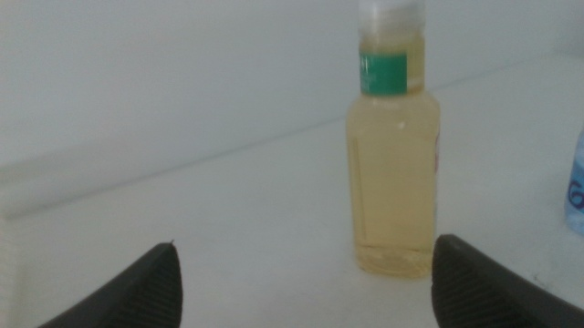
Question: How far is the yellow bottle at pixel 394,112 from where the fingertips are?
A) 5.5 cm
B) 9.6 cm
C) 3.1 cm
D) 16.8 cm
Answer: D) 16.8 cm

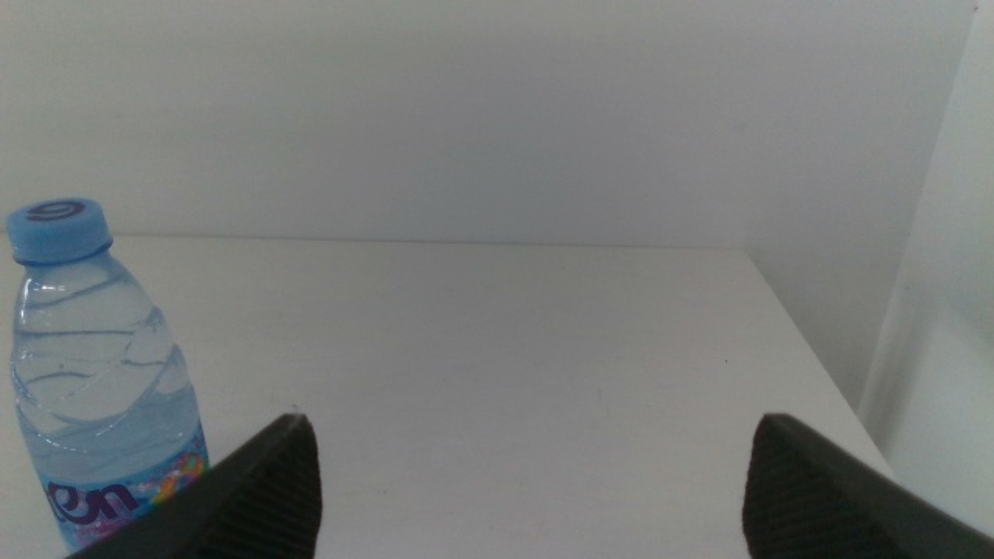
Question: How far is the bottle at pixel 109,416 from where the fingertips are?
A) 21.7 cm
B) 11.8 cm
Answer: A) 21.7 cm

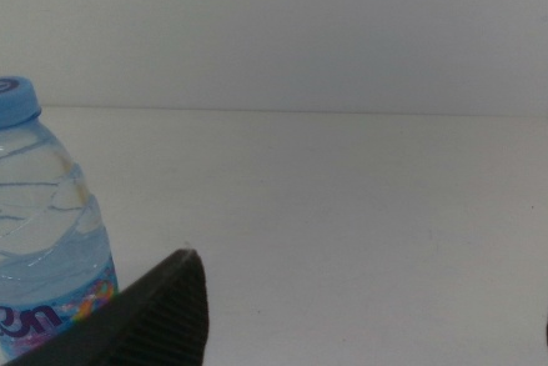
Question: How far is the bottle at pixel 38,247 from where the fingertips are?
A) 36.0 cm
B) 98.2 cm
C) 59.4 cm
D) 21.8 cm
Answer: D) 21.8 cm

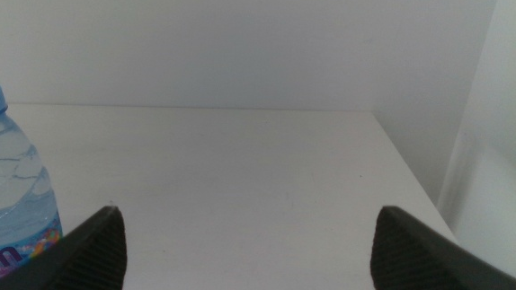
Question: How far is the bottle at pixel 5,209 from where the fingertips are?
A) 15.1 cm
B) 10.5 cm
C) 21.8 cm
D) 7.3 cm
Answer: C) 21.8 cm

